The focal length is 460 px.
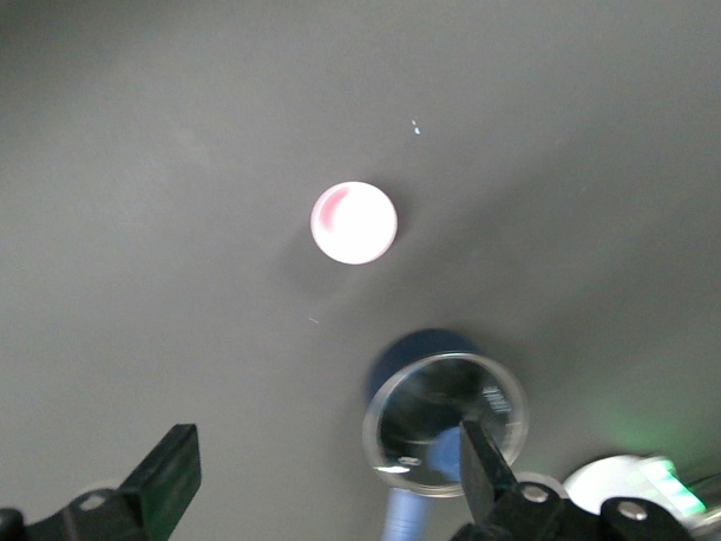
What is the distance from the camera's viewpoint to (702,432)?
635 millimetres

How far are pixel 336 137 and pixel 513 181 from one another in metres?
0.21

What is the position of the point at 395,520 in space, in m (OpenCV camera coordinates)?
(0.040, 0.284, 0.511)

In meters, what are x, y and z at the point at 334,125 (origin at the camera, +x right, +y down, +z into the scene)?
(-0.027, -0.152, 0.484)

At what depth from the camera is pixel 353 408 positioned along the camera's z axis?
0.56m

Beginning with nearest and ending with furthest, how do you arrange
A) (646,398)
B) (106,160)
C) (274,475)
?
(106,160) < (274,475) < (646,398)

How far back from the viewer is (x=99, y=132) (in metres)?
0.46

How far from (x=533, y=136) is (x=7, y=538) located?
0.54 metres

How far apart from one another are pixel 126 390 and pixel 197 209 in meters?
0.23

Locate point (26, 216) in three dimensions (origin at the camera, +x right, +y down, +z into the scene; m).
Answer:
(-0.342, -0.055, 0.465)

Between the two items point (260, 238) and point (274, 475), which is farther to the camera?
point (274, 475)

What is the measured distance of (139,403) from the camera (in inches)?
20.59

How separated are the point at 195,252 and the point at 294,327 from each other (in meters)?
0.14

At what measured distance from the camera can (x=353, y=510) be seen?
59.3 cm

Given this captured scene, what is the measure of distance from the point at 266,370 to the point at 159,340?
123 millimetres

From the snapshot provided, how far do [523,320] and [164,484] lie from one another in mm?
506

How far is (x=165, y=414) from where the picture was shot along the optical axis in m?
0.53

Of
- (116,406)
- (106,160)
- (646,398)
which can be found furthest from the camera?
(646,398)

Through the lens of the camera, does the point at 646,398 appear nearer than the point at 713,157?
No

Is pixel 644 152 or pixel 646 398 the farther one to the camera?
pixel 646 398

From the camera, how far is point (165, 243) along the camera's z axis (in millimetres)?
488

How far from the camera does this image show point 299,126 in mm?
480

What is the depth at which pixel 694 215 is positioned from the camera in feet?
1.84
